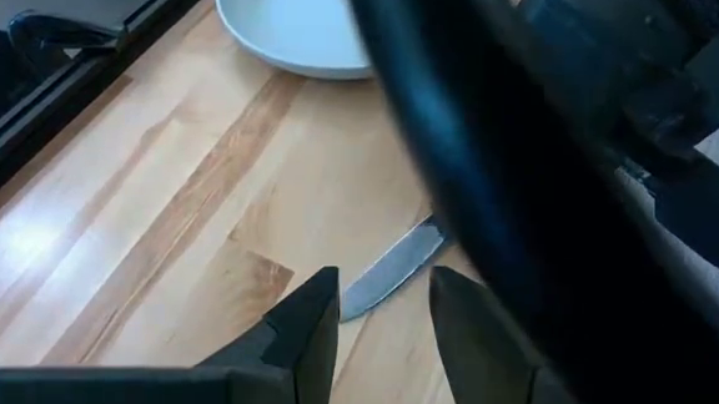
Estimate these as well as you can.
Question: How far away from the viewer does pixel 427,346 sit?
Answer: 201 mm

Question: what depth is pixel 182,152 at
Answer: 260 mm

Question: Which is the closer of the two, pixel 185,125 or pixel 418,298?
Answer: pixel 418,298

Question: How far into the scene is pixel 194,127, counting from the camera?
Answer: 270 mm

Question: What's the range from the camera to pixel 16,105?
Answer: 261 mm

